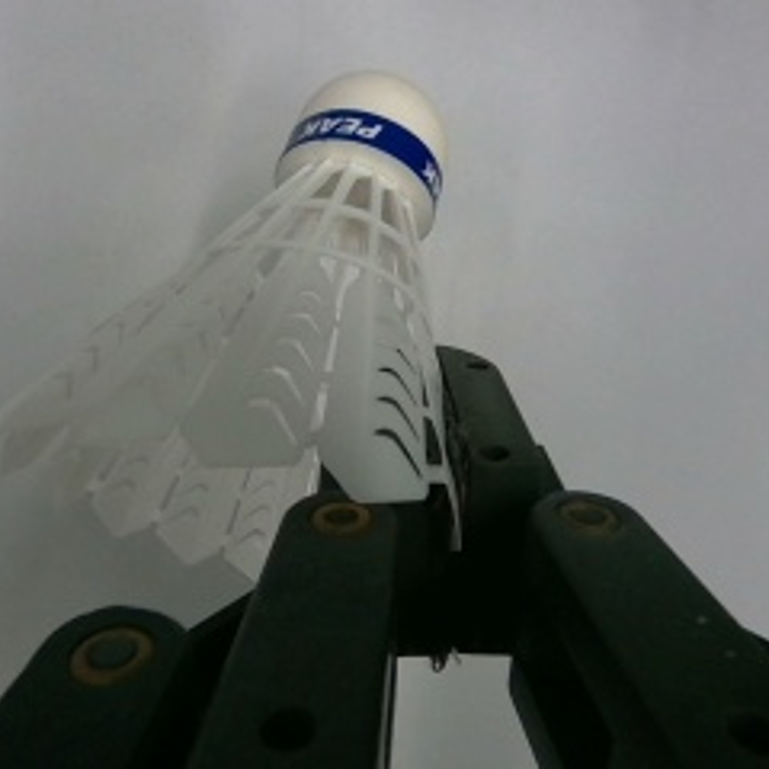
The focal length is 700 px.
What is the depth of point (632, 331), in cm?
18.0
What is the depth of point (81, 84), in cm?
16.5
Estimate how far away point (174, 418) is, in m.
0.087
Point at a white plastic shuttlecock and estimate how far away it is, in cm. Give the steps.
Position in the image: (257, 376)
Edge pixels: (193, 263), (426, 492)
Apparent size = sqrt((426 - 193)^2 + (492 - 263)^2) = 327 px
Physical size ≈ 4.0 cm
Depth = focal length * physical size / apparent size = 700 * 4.0 / 327 = 8.6 cm
